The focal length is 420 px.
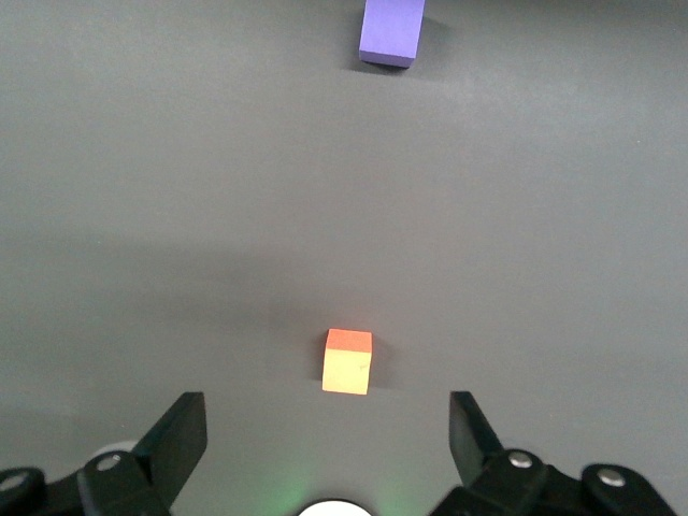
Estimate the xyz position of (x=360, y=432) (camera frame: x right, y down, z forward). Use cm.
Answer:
(2.1, 26.3, 62.9)

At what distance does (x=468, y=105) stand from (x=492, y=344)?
0.322 metres

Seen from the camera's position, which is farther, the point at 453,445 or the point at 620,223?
the point at 620,223

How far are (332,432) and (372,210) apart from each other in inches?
13.54

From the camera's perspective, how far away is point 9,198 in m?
0.558

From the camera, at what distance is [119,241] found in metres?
0.568

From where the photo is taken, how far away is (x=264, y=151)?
1.736ft

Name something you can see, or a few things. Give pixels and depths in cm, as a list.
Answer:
- orange block (348, 361): 53.9 cm
- purple block (389, 30): 44.1 cm

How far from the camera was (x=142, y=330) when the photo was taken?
60.0 centimetres

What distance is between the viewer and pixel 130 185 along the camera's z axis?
0.547 m

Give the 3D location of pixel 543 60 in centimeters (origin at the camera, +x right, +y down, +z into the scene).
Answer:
(23.4, -23.6, 49.0)

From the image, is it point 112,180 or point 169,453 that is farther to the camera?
point 112,180

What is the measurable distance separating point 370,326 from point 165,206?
0.322 metres

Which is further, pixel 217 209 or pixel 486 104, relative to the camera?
pixel 217 209

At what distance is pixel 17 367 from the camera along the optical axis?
62.3 centimetres

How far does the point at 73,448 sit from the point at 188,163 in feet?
1.637

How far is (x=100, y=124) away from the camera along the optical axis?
1.734 ft

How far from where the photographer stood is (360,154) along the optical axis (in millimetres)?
526
